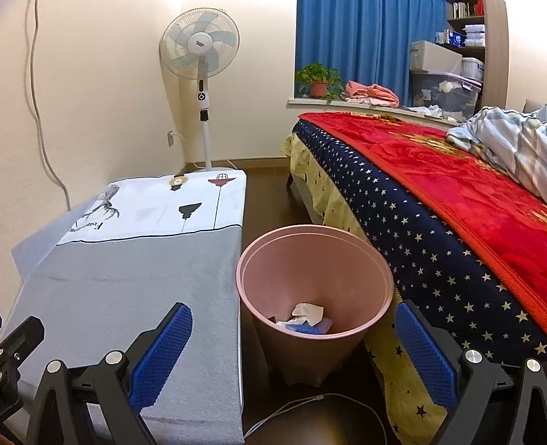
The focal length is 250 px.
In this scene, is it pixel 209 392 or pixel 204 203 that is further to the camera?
pixel 204 203

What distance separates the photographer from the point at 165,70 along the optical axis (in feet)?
3.849

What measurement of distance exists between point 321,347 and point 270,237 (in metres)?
0.225

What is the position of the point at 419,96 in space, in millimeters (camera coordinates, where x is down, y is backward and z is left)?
(-1298, -1982, -1434)

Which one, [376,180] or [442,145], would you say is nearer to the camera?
[376,180]

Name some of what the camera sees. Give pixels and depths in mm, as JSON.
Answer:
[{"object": "pink bin", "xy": [368, 268], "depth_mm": 423}]

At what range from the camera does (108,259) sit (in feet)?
1.321

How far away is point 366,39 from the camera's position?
181.5 cm

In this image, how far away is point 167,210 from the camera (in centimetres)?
56.1

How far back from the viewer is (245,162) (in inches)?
69.67

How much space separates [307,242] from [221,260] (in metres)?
0.178

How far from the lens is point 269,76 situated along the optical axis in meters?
1.479

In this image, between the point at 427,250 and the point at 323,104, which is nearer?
the point at 427,250

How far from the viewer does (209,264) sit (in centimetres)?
38.8

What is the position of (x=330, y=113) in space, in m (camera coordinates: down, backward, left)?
(-0.520, -1.090, -0.262)

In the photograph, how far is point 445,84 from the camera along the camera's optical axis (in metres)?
1.570

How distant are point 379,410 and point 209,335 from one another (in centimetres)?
44.2

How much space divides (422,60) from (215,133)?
2000 millimetres
